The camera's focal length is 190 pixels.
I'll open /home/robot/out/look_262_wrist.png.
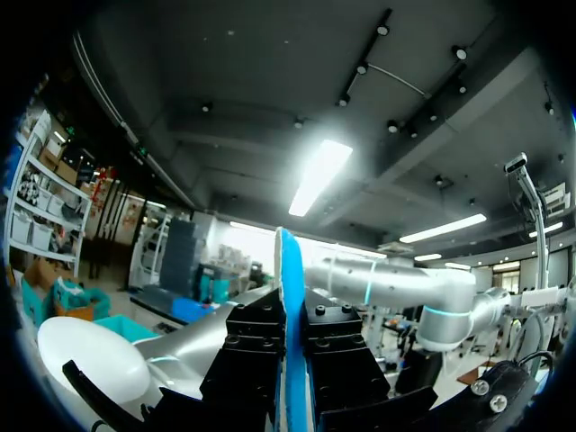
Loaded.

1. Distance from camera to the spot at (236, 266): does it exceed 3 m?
yes
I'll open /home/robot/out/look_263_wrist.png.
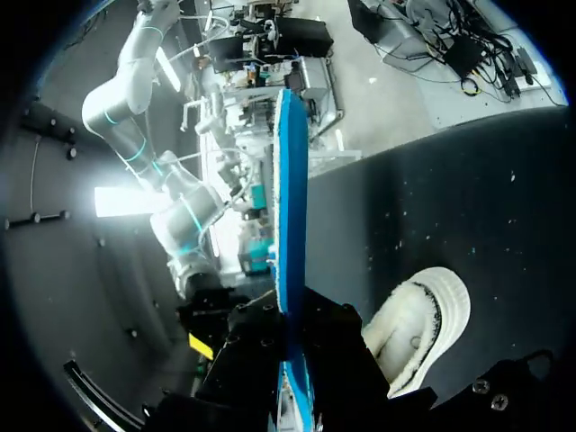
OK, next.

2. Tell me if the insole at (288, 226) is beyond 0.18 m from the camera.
no
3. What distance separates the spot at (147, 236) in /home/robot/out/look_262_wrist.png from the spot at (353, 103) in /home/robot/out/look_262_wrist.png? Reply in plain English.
My estimate is 4.53 m.
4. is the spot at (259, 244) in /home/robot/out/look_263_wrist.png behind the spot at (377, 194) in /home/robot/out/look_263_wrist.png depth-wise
yes
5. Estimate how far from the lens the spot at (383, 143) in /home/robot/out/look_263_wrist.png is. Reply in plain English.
1.11 m, roughly.
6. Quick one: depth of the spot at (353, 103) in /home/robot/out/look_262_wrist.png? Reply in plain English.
1.69 m, roughly.
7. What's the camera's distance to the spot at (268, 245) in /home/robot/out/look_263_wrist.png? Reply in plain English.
Around 2.01 m.
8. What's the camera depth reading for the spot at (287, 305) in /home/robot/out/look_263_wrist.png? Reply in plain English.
Looks like 0.08 m.
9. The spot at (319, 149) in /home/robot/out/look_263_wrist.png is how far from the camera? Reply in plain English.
It's 2.19 m away.
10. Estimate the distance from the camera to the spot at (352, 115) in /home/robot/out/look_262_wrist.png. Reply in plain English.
Roughly 1.85 m from the viewpoint.
